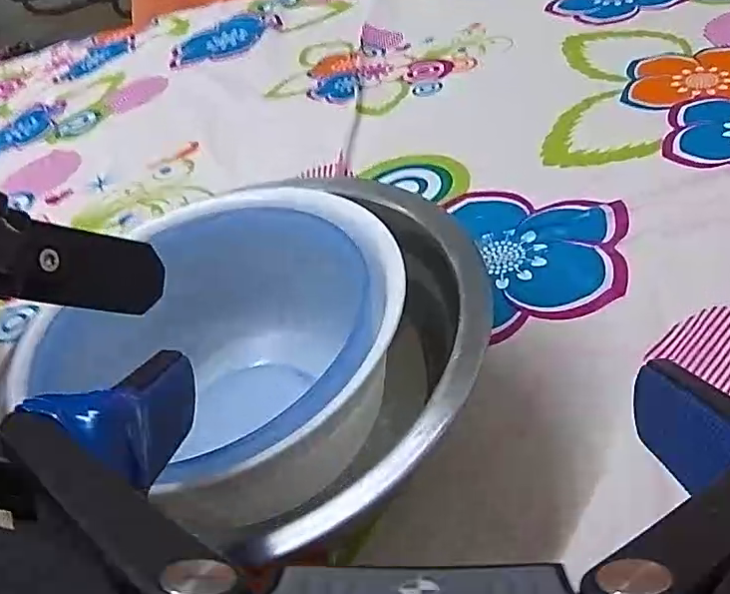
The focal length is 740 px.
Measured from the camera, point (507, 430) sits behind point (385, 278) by 3.4 cm.
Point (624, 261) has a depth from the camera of 23.6 cm.
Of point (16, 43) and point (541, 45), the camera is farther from point (16, 43).
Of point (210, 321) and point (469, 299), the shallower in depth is point (469, 299).
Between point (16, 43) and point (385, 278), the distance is 189.7 cm.
